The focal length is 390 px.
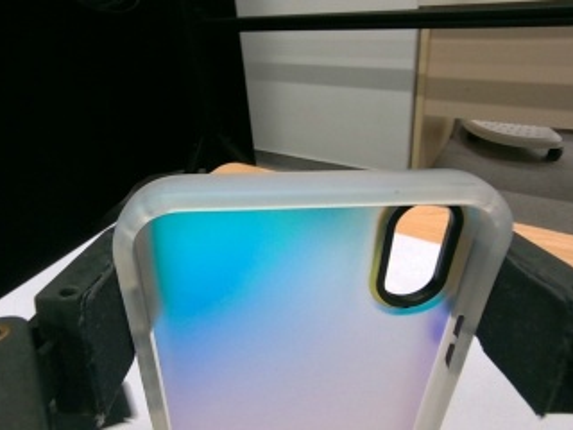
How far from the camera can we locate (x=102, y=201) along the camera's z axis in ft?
4.366

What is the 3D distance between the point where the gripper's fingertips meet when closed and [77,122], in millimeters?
1287

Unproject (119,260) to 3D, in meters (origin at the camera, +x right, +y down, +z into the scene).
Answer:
(-0.029, 0.008, 0.066)

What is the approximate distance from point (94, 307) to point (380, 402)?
0.232ft

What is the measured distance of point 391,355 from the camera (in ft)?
0.293

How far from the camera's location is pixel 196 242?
0.070 meters

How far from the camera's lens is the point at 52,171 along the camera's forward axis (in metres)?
1.151

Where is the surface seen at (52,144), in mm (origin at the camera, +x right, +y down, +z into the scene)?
(-703, -213, 1130)

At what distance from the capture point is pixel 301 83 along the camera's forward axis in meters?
1.579

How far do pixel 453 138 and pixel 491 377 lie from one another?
1843 mm

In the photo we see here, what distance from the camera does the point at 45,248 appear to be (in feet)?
3.900

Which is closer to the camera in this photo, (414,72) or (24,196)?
(24,196)

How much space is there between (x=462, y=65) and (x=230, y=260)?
1.404 metres

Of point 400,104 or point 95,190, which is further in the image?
point 400,104

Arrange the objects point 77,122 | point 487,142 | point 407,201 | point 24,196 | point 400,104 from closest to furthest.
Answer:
point 407,201, point 24,196, point 77,122, point 400,104, point 487,142

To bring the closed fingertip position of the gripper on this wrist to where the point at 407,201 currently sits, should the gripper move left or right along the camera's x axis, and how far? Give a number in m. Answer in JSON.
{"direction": "right", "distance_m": 0.017}

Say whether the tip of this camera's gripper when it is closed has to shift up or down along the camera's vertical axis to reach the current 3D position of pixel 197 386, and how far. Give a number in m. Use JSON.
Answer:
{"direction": "down", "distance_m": 0.030}

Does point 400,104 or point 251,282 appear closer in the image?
point 251,282

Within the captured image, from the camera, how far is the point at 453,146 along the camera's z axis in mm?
1873

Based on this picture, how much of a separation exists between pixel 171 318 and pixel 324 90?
1.558 m

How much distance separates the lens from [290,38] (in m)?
1.499

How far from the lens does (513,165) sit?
5.479 ft

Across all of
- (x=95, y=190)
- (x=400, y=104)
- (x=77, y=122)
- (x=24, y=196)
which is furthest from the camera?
(x=400, y=104)

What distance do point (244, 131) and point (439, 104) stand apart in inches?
28.44

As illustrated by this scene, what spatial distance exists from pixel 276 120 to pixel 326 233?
173.2 cm

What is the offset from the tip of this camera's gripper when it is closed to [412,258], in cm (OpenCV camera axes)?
(12.0, 3.5, 27.6)

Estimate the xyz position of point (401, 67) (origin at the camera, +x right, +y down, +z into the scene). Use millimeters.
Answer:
(392, -503, 1337)
